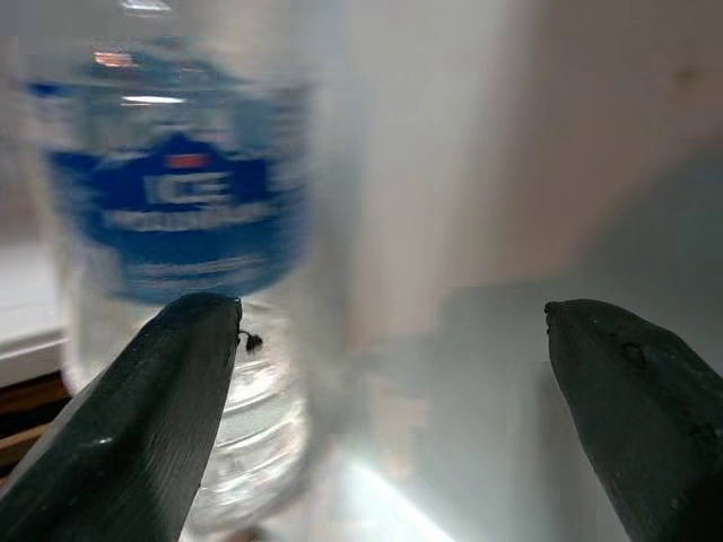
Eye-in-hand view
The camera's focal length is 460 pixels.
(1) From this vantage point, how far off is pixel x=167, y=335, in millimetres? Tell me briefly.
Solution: Relative to the camera, pixel x=167, y=335 sits at a depth of 72 millimetres.
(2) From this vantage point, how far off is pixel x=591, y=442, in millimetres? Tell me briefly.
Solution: Relative to the camera, pixel x=591, y=442 sits at a depth of 84 millimetres.
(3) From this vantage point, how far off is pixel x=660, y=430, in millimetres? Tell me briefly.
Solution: Relative to the camera, pixel x=660, y=430 sits at a depth of 64 millimetres.
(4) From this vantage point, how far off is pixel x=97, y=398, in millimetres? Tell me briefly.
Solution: Relative to the camera, pixel x=97, y=398 sits at a depth of 60 millimetres.
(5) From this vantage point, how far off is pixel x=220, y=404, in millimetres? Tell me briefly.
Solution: Relative to the camera, pixel x=220, y=404 sits at a depth of 90 millimetres.
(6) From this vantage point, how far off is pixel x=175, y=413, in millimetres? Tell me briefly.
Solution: Relative to the camera, pixel x=175, y=413 sits at a depth of 66 millimetres.
